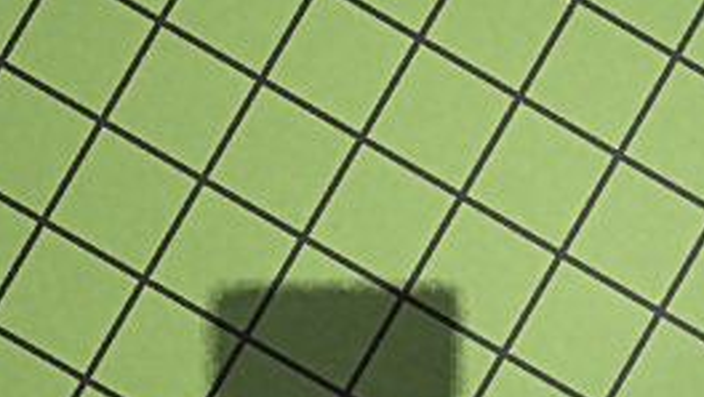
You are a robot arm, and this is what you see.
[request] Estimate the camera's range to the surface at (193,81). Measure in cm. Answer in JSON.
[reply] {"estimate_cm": 29.5}
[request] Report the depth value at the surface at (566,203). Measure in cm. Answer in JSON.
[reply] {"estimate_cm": 26.4}
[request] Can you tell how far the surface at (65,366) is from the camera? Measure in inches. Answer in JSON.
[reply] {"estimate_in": 11.5}
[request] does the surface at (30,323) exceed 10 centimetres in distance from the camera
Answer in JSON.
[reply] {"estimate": true}
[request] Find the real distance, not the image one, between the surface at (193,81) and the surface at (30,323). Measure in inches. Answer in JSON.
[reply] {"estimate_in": 3.7}
